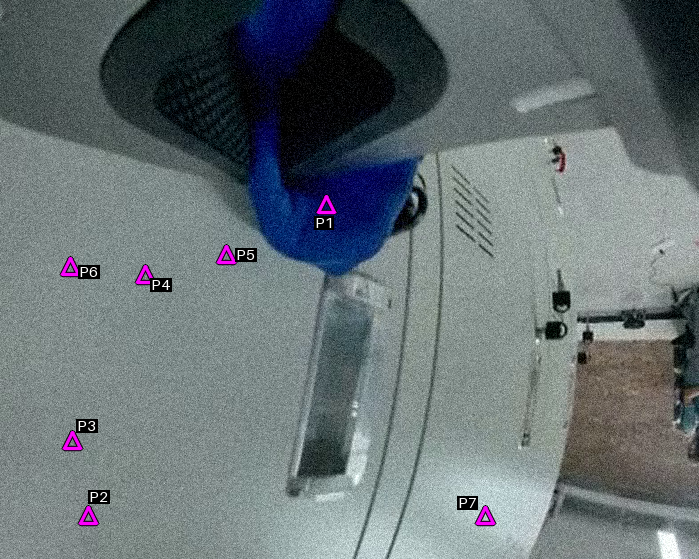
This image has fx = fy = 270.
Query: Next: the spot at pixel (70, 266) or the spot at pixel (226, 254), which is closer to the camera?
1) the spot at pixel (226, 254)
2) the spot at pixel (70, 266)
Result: 2
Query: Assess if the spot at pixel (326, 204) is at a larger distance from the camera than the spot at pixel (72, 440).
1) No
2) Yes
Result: 2
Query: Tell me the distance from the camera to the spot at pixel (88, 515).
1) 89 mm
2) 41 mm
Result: 2
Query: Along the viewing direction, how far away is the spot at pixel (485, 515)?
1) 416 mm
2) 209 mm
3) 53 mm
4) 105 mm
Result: 2
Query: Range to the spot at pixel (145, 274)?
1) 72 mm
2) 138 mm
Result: 1
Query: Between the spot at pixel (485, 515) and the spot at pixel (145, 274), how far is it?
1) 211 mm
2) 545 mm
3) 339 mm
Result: 3
